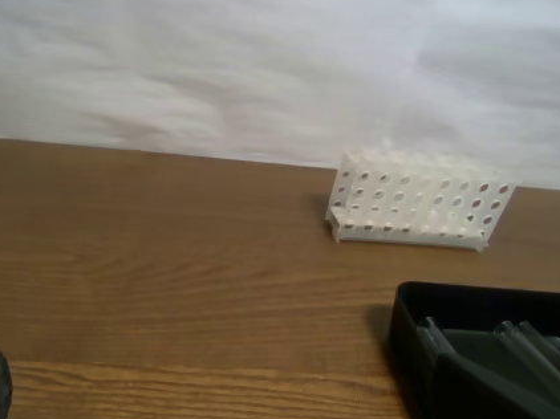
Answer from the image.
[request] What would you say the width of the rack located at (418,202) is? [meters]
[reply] ~0.099 meters
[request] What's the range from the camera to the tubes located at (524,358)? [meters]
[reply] ~0.346 meters
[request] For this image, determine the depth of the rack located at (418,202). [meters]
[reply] ~0.460 meters
